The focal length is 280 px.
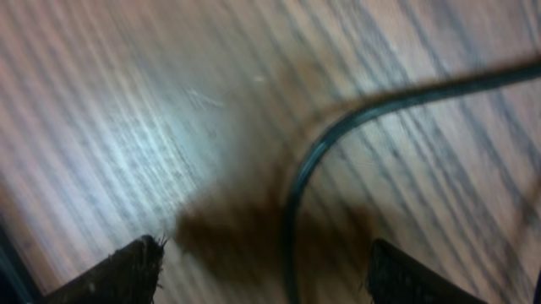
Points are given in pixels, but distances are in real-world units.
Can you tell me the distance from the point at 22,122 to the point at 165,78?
0.062 meters

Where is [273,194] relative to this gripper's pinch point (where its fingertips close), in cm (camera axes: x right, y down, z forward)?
(0.2, -1.9, 0.6)

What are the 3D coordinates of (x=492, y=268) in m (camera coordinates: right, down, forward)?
(0.080, 0.042, 0.097)

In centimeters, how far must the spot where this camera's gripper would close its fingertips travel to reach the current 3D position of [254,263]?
1.5

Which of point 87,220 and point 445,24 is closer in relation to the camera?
point 445,24

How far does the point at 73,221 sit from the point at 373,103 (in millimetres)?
125

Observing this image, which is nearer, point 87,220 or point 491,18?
point 491,18

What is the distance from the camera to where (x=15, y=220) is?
114 millimetres

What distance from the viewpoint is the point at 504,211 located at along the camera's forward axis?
94 mm

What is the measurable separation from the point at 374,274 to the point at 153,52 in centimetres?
10.7

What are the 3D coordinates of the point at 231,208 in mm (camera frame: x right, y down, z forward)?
(-14, 22, 103)

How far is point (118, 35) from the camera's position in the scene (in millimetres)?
97

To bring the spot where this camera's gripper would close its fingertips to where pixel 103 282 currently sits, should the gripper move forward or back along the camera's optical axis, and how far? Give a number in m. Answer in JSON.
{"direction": "back", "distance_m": 0.030}

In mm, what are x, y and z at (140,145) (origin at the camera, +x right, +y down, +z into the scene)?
(-48, -2, 103)

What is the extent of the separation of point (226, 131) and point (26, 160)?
83mm

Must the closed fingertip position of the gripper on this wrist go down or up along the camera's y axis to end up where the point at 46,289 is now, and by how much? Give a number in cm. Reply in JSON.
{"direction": "down", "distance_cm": 2.5}

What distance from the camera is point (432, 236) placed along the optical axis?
9.7 cm

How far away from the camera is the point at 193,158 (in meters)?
0.101

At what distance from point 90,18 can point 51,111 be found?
0.038m

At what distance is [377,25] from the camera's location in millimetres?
88

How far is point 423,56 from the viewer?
0.088m

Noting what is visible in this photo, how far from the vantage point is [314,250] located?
0.337 feet

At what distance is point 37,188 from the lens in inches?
4.35
